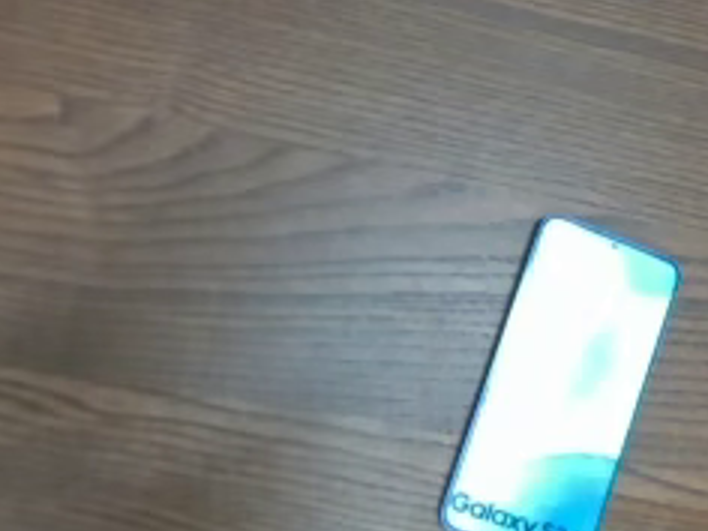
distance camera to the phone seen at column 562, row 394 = 45.3 cm.
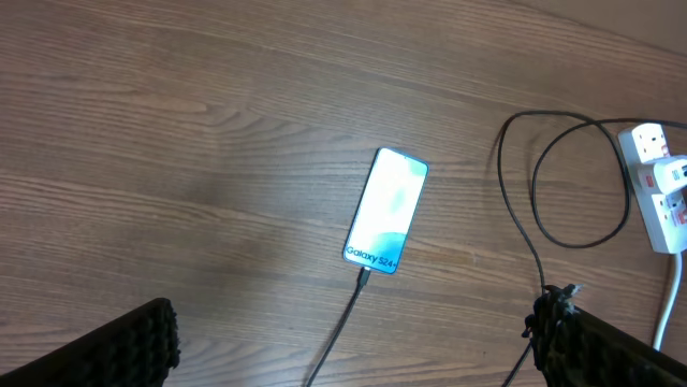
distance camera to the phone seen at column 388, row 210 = 46.5 cm.
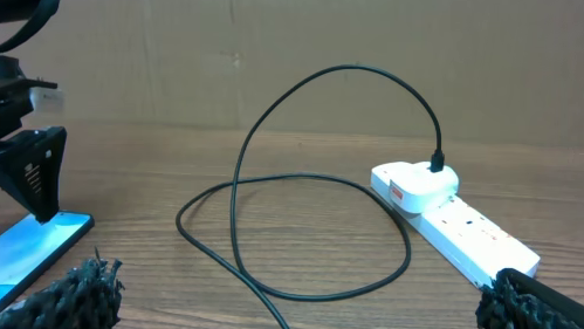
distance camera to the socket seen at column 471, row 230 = 35.8 cm.
